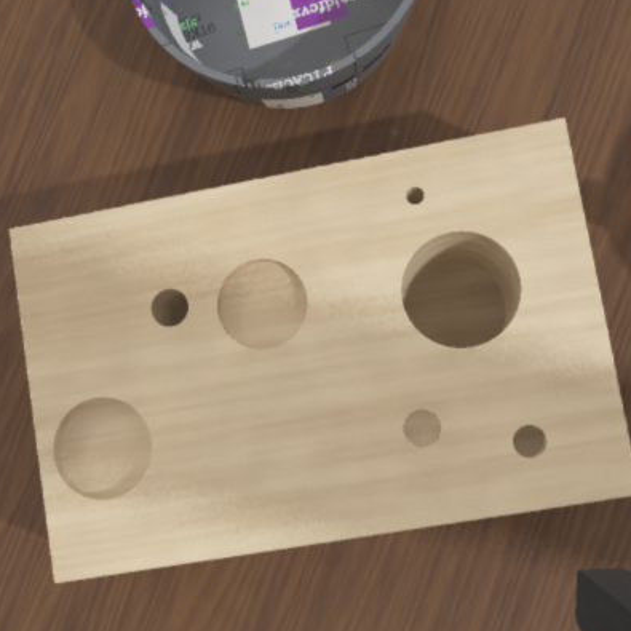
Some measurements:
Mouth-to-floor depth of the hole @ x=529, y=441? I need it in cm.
0.9
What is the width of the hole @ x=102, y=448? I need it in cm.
3.7
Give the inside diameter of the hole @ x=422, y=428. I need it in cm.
1.3
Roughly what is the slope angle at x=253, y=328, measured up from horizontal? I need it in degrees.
0
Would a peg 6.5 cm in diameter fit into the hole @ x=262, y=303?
No.
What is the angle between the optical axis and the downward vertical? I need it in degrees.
11
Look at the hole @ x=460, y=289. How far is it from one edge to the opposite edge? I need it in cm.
4.2
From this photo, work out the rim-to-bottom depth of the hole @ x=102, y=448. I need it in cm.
0.7
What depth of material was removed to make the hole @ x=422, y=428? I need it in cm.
0.4
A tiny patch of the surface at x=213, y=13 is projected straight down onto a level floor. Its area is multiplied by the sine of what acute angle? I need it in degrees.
90
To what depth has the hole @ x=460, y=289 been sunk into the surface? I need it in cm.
5.4
